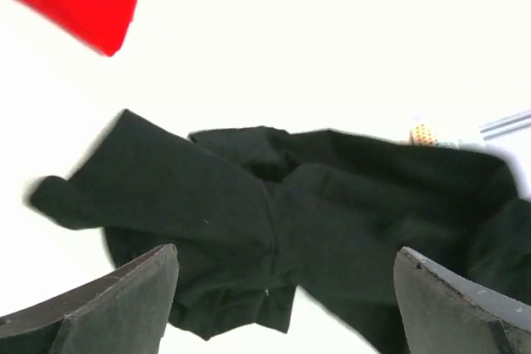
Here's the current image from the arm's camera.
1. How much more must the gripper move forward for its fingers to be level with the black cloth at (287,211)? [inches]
Counting only the direction the gripper points, the black cloth at (287,211) is ahead of the jaw tips by 5.6in.
